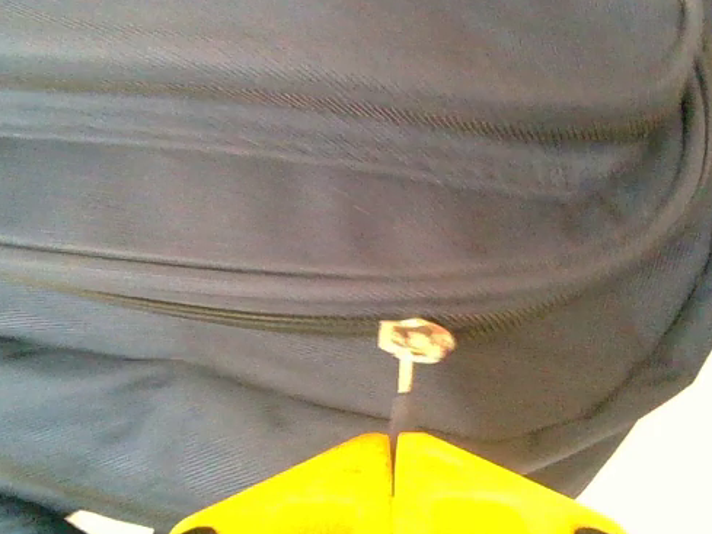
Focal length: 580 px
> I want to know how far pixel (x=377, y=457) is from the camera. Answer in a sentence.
Pixel (x=377, y=457) sits 3.2 in from the camera.
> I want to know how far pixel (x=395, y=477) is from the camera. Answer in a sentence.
Pixel (x=395, y=477) sits 3.0 in from the camera.
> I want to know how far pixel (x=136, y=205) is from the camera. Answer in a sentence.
Pixel (x=136, y=205) sits 5.0 in from the camera.
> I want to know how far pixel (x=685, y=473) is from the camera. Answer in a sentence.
Pixel (x=685, y=473) sits 7.6 in from the camera.
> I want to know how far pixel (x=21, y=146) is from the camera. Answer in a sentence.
Pixel (x=21, y=146) sits 5.1 in from the camera.
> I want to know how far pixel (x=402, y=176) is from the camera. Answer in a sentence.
Pixel (x=402, y=176) sits 4.9 in from the camera.
